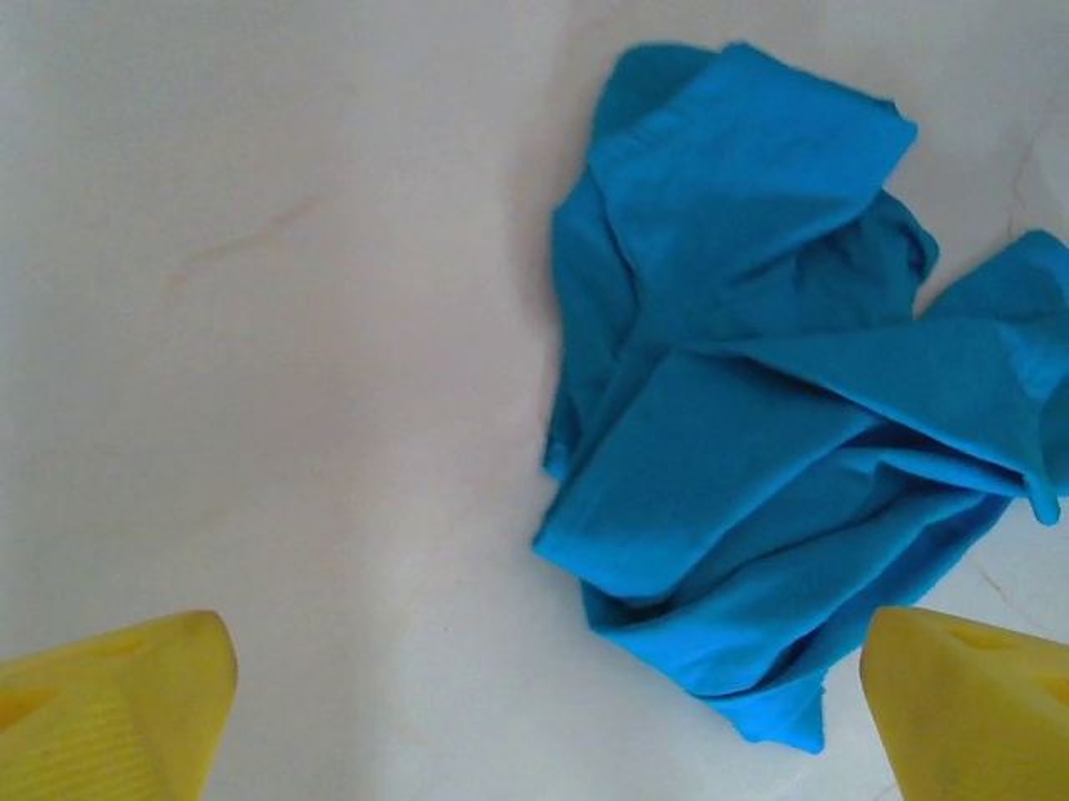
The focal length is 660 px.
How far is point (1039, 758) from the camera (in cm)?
6.2
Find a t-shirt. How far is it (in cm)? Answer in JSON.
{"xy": [769, 434], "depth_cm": 25.0}
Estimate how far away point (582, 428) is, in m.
0.274
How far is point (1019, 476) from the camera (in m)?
0.257
